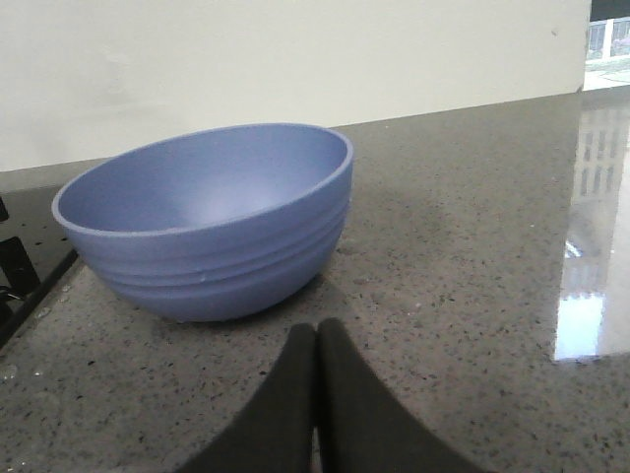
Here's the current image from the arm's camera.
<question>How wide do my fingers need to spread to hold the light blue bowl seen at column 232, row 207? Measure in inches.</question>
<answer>I'd estimate 4.7 in.</answer>
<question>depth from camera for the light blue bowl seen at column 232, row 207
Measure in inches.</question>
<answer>I'd estimate 12.6 in.</answer>
